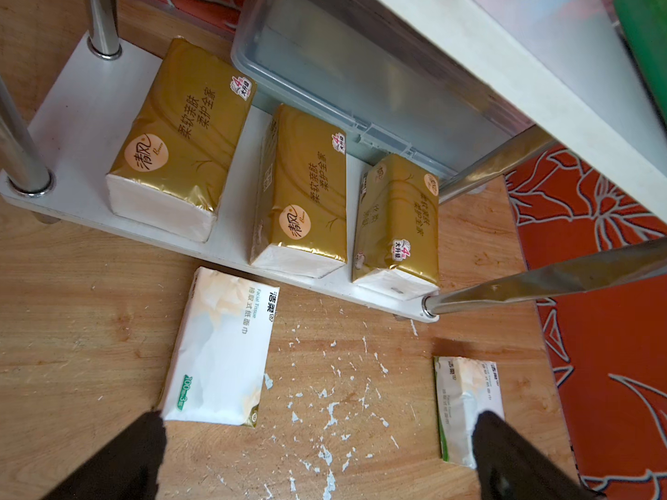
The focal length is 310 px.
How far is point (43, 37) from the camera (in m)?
0.36
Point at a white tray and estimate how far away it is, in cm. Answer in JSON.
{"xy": [79, 126], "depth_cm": 29.3}
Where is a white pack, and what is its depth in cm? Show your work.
Pixel: (218, 361)
Edges: (176, 342), (266, 358)
Apparent size = sqrt((266 - 176)^2 + (358 - 342)^2) = 91 px
Physical size ≈ 8.8 cm
Depth = focal length * physical size / apparent size = 310 * 8.8 / 91 = 30.0 cm
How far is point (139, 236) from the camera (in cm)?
29.4
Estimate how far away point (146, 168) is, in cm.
23.5
